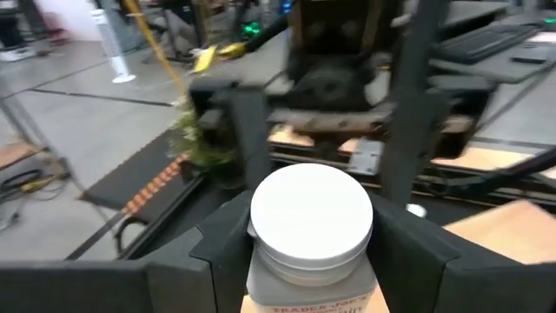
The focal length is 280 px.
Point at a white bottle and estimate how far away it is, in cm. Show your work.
Pixel: (311, 274)
Endpoints: (254, 238), (369, 238)
Size in pixels = 369 - 254 = 115 px
Actual size ~ 3.4 cm
Depth = focal length * actual size / size in pixels = 280 * 3.4 / 115 = 8.3 cm
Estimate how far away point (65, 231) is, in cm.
163.9
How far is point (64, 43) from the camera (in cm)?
484.8
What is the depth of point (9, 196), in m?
1.950
